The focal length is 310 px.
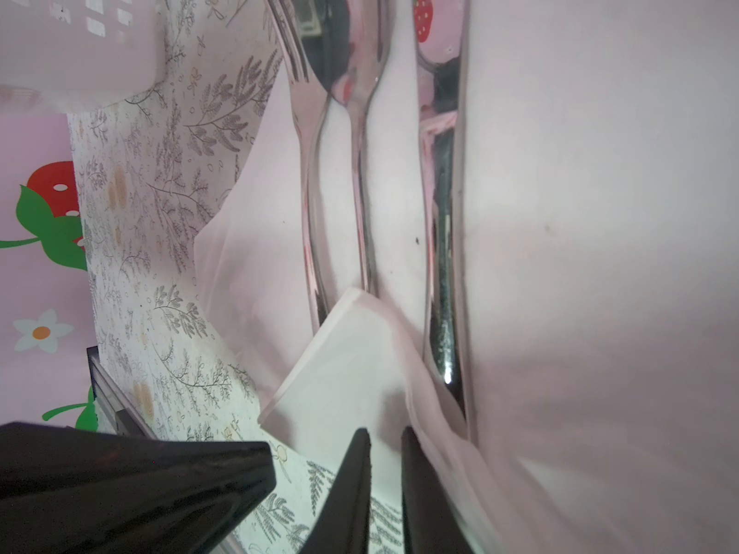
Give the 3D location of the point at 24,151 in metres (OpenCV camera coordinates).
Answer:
(-0.498, -0.171, 0.473)

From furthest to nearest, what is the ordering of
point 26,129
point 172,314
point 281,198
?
point 26,129 > point 172,314 > point 281,198

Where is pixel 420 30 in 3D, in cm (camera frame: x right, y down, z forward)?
(1.4, -6.3, 8.2)

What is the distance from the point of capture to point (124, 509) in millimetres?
88

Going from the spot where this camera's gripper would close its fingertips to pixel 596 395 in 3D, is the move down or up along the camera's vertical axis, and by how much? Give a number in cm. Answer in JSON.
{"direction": "up", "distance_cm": 2.4}

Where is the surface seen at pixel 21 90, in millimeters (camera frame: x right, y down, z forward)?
(-181, -92, 171)

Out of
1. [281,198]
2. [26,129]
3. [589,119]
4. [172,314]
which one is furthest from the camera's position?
[26,129]

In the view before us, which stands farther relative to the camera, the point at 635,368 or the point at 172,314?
the point at 172,314

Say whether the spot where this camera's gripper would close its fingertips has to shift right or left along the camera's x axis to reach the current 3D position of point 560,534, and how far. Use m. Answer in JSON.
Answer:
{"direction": "right", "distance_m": 0.042}

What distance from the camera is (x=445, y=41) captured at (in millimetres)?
78

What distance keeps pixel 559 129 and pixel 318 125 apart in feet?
0.263

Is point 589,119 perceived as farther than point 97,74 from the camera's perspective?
No

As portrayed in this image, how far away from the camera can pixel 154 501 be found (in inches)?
3.62

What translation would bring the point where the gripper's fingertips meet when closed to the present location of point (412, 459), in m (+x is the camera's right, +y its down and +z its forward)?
(0.007, -0.005, -0.016)

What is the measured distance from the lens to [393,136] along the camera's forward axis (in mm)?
92

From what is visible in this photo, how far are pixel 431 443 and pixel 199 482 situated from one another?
7.3 cm

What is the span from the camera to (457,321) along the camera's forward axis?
8.5 centimetres

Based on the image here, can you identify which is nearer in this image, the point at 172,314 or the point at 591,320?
the point at 591,320

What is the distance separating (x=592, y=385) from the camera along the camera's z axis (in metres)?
0.066

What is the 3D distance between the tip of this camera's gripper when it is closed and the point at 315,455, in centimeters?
4.4

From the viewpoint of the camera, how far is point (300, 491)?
154mm

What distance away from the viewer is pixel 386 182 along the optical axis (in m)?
0.096

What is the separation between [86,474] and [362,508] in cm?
8.0

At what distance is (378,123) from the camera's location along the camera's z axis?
9.5cm

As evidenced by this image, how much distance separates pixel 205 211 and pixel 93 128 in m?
0.289

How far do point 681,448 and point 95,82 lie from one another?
11.09 inches

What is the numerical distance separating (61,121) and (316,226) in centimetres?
62.1
